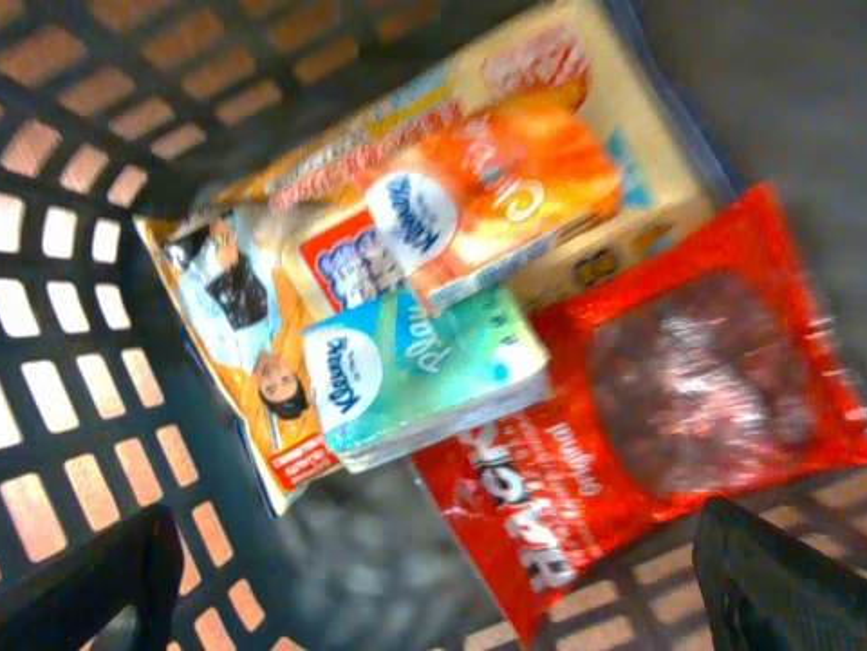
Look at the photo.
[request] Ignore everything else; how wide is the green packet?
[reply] About 52 mm.
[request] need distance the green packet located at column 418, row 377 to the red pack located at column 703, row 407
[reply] About 106 mm.
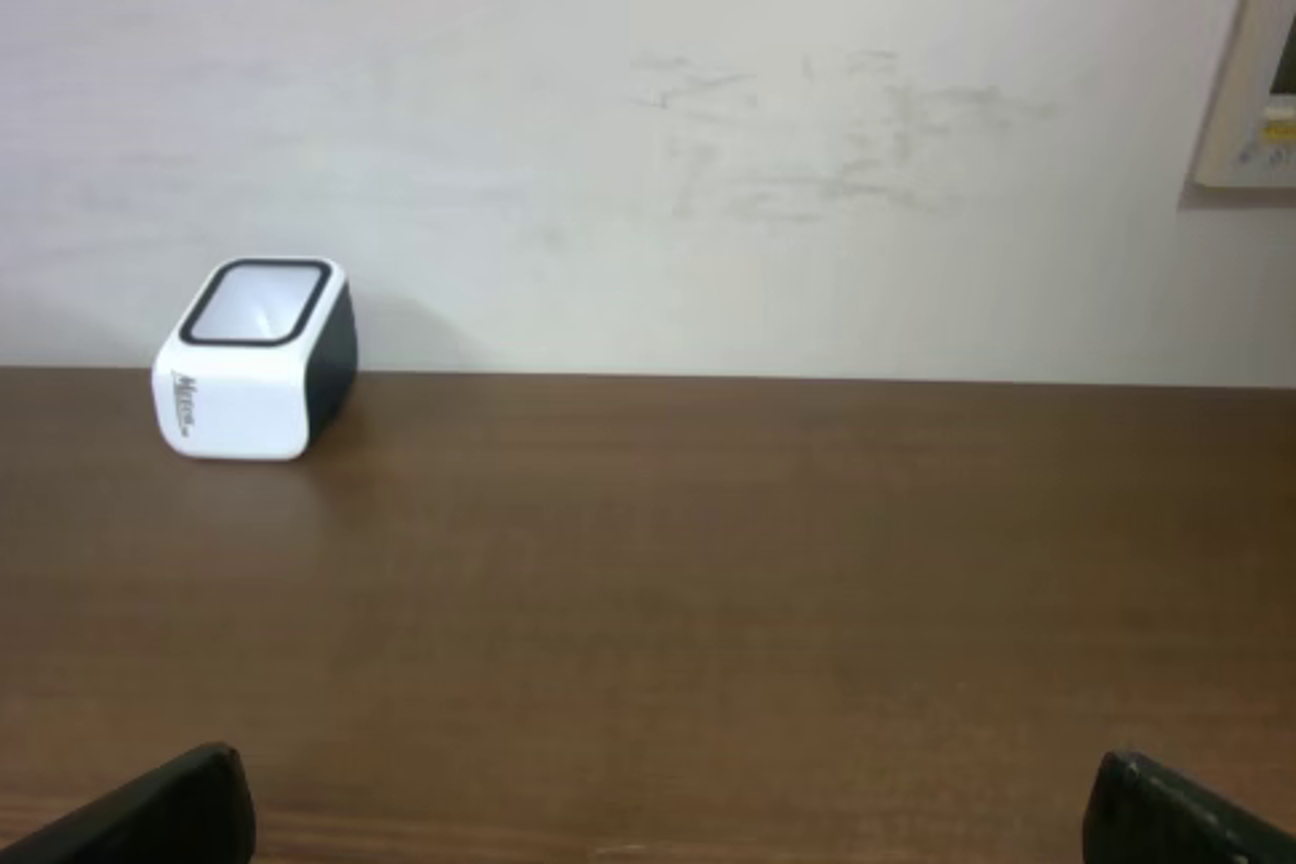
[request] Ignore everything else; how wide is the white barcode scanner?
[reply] About 117 mm.
